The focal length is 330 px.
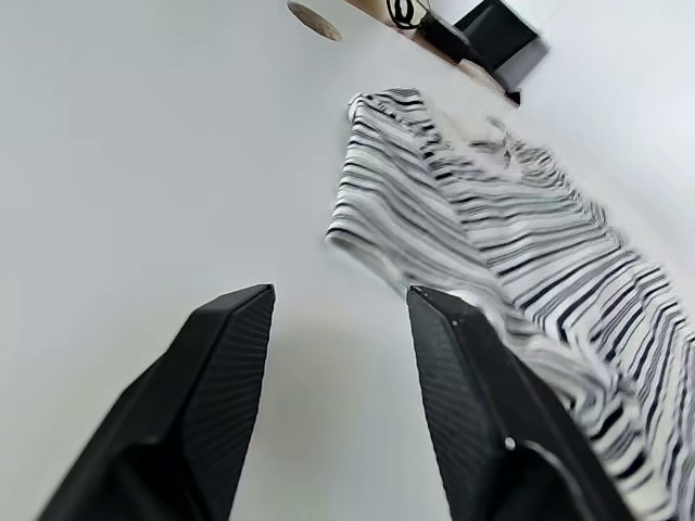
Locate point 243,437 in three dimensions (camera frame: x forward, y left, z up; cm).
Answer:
(7.2, 2.3, -3.5)

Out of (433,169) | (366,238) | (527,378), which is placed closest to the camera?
(527,378)

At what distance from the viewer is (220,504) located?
0.062 m

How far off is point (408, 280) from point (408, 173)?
0.282 ft

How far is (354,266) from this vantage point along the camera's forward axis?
144 mm

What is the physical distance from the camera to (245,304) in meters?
0.078

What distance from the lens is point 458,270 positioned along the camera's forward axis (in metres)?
0.183

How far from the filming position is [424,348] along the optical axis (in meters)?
0.086

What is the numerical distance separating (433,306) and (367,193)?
10.6 centimetres

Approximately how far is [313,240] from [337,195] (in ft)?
0.120

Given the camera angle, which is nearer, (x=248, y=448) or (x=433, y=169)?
(x=248, y=448)

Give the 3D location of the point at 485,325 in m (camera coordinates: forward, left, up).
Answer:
(0.068, -0.028, -0.010)

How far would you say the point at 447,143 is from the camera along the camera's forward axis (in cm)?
27.7

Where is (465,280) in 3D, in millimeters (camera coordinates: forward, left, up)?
(180, -63, -1)

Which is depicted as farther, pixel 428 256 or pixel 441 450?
pixel 428 256

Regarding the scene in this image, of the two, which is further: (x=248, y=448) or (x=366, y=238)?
(x=366, y=238)

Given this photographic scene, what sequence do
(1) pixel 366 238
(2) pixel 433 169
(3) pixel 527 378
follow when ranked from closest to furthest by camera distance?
(3) pixel 527 378 < (1) pixel 366 238 < (2) pixel 433 169

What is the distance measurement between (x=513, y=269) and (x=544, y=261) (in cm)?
5.0

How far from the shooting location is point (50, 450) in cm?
6.5

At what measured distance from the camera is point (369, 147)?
0.657 feet

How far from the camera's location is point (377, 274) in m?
0.149

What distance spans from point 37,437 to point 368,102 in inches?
9.36

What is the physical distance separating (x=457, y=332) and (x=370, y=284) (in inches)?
3.14
